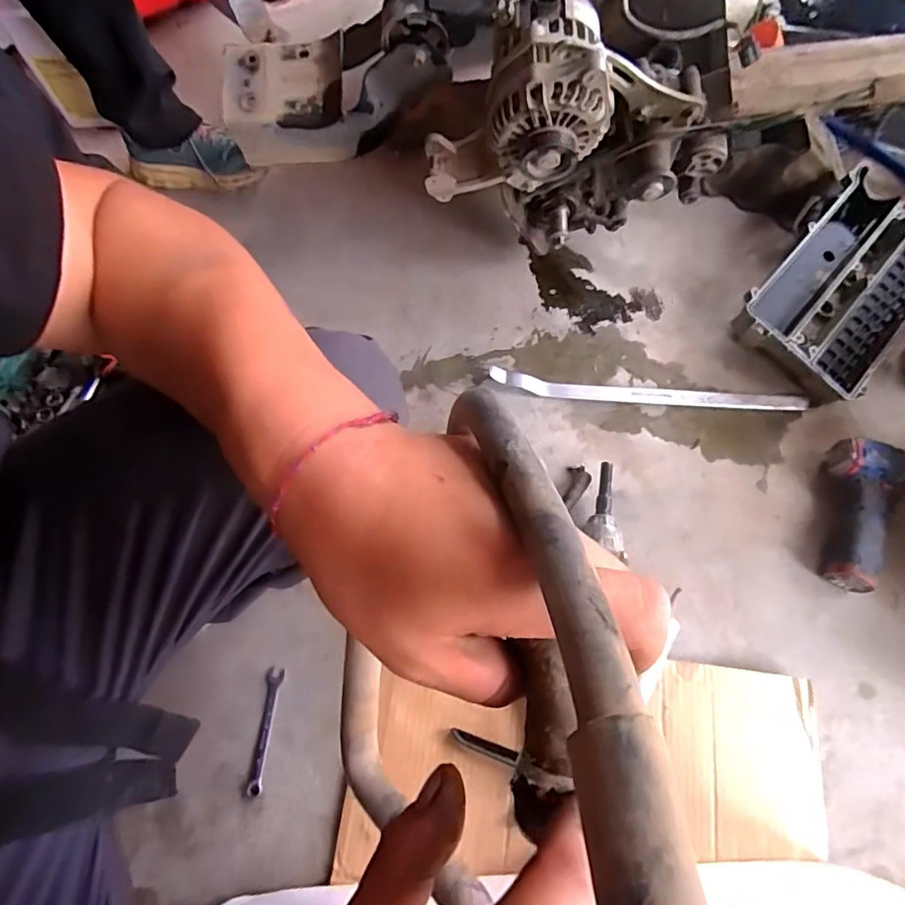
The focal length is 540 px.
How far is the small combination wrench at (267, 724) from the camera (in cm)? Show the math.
Opposite edges: (277, 668), (251, 798)
Actual size across the line of sight ≈ 15.9 cm
Size in pixels = √((277 - 251)² + (798 - 668)²) = 133 px
Distance = focal length × actual size / size in pixels = 540 × 15.9 / 133 = 64.6 cm
